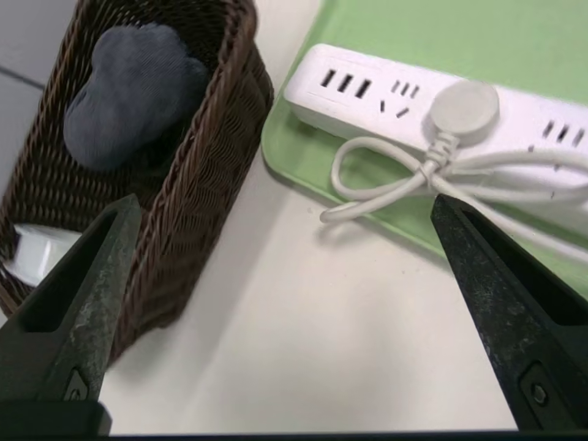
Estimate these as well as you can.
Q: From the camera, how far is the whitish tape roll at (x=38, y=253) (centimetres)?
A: Around 31.8 centimetres.
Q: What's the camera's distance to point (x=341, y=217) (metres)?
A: 0.257 metres, roughly.
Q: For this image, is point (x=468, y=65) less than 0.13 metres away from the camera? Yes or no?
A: No.
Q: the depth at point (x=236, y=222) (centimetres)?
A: Roughly 33.4 centimetres.
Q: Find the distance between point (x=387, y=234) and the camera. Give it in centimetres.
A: Roughly 27.0 centimetres from the viewpoint.
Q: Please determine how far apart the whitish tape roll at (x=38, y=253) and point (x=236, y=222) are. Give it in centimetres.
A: Roughly 17.2 centimetres in a straight line.
